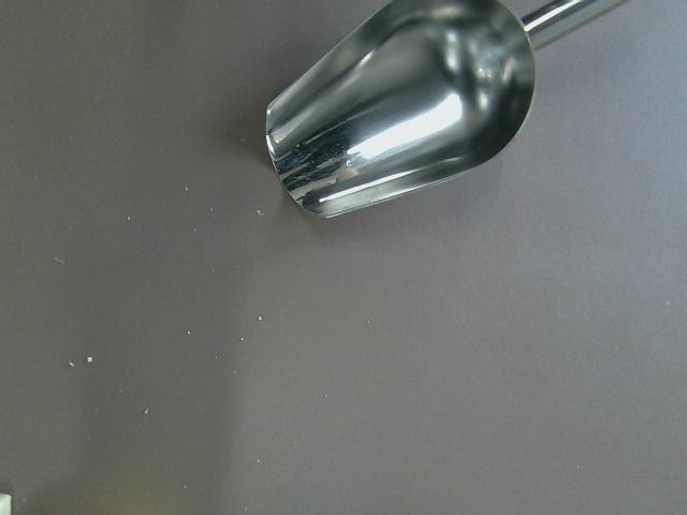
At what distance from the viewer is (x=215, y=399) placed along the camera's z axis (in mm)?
296

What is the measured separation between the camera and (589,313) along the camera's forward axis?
1.007ft

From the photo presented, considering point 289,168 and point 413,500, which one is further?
point 413,500

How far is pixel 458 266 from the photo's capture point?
0.987 ft

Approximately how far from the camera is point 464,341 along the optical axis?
303mm

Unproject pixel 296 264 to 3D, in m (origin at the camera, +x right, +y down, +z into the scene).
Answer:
(-0.029, 0.005, 0.295)

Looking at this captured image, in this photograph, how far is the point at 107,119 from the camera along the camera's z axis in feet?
0.934

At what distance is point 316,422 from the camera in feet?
0.986

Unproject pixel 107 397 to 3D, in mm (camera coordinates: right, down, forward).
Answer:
(-140, 84, 293)

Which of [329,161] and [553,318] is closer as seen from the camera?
[329,161]

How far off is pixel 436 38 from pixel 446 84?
0.078 ft

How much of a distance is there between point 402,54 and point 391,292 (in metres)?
0.134

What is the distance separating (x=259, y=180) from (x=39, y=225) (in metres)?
0.129

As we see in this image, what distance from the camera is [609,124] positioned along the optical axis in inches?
11.87

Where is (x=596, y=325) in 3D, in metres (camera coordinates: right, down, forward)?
(0.156, 0.043, 0.308)

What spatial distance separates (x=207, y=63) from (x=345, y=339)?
7.10 inches

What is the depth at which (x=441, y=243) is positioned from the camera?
0.300 m

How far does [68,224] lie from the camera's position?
28.6cm

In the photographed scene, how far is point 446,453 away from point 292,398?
0.101m

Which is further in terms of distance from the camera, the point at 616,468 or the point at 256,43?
the point at 616,468

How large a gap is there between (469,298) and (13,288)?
0.880 feet
